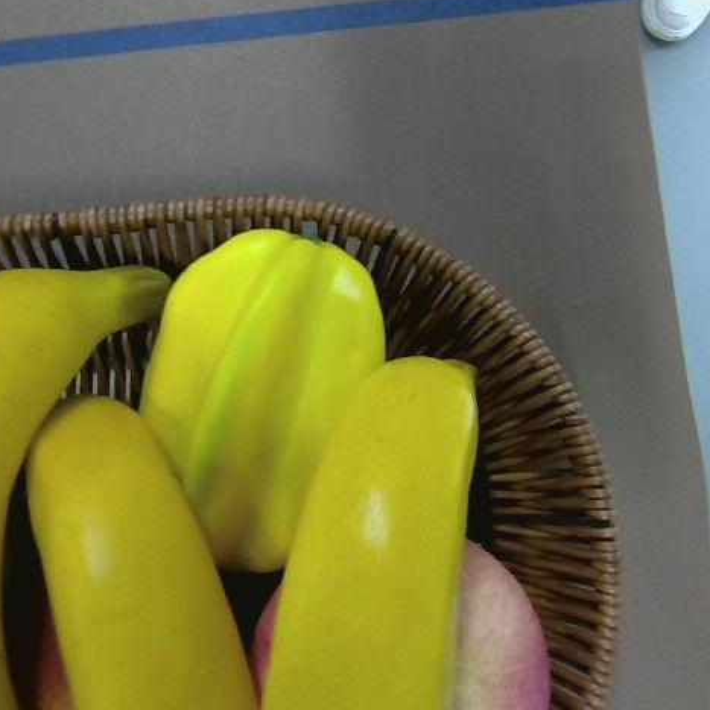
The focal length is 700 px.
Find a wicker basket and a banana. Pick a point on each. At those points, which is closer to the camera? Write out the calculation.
Wicker basket: pixel (540, 511), depth ~ 22.5 cm
Banana: pixel (145, 625), depth ~ 15.5 cm
Depths: 15.5 < 22.5
Answer: banana
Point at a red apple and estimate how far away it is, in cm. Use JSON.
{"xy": [500, 649], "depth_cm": 17.3}
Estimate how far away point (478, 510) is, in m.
0.24
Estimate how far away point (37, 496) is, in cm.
17.2
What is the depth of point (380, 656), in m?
0.14
